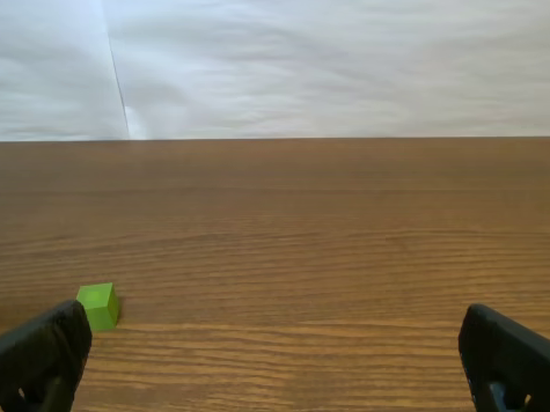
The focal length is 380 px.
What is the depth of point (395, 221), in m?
0.429
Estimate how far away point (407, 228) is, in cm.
41.9
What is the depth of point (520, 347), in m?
0.076
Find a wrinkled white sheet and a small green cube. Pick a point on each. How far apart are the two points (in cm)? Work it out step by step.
Wrinkled white sheet: at (11, 80), depth ≈ 57.4 cm
Small green cube: at (97, 298), depth ≈ 29.9 cm
Gap across the image ≈ 37.6 cm
Depth gap = 57.4 - 29.9 = 27.5 cm
Distance = √(gap across the image² + depth gap²) = √(37.6² + 27.5²) = 46.6 cm
